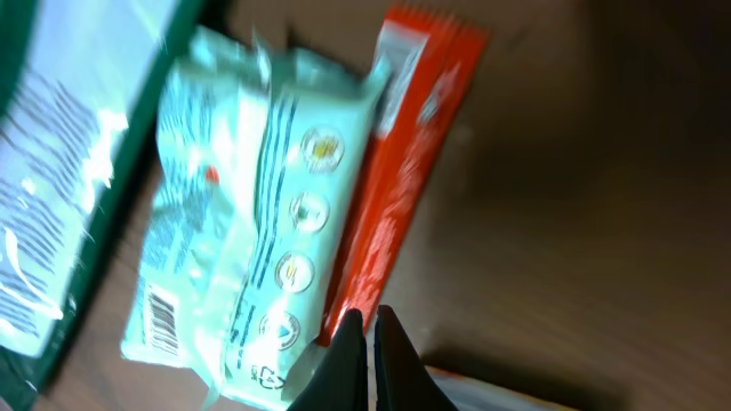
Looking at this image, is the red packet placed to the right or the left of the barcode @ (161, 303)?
Right.

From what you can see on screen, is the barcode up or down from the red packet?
Down.

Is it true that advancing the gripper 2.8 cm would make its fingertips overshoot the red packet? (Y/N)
N.

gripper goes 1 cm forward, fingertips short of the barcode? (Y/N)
Y.

